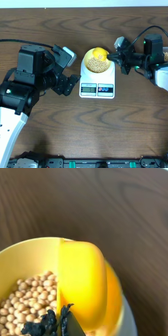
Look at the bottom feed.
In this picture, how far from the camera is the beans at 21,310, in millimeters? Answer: Roughly 164 mm
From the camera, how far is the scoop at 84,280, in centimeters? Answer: Roughly 10.9 cm
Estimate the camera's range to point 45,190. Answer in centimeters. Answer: Roughly 38.7 cm
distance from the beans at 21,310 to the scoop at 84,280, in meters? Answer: Roughly 0.085 m
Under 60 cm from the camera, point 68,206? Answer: Yep
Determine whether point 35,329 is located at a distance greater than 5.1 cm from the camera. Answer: Yep
